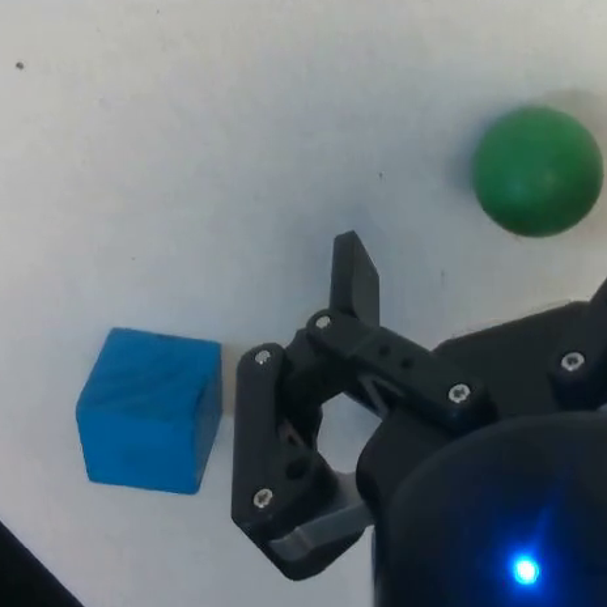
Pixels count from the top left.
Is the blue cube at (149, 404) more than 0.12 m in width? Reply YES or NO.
NO
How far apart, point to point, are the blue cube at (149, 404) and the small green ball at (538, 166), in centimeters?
19.0 cm
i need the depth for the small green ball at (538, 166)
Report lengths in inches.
9.8 in
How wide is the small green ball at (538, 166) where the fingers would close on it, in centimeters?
4.1 cm
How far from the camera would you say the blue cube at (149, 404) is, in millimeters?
333 mm
